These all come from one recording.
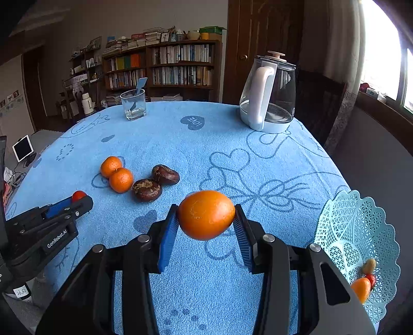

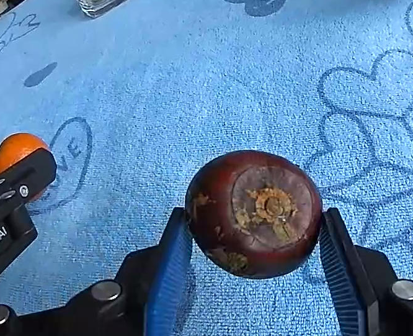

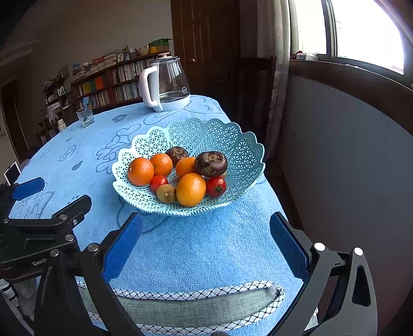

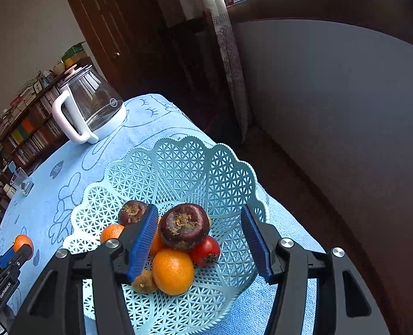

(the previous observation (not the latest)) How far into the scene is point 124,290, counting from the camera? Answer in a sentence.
It's roughly 0.108 meters from the lens.
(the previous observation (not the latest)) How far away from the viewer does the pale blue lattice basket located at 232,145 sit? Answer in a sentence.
I'd say 0.267 meters.
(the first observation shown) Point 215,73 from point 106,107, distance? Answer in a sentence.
That's roughly 1.636 meters.
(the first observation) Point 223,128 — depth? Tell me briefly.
Maybe 0.371 meters.
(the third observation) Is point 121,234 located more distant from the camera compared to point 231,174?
nope
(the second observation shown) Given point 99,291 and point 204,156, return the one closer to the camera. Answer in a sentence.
It's point 99,291.
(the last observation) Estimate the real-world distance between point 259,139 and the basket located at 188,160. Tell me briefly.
~1.052 meters
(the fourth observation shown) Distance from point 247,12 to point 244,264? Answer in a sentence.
I'd say 0.917 meters.
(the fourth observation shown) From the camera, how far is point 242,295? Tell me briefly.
0.122 meters, roughly.
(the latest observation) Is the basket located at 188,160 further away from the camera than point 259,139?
nope
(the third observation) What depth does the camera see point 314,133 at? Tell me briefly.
Looks like 0.651 meters.
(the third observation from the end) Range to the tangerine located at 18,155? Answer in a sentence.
Its depth is about 0.186 meters.
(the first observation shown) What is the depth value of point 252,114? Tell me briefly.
About 0.311 meters.
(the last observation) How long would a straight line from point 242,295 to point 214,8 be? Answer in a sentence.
I get 1.068 meters.
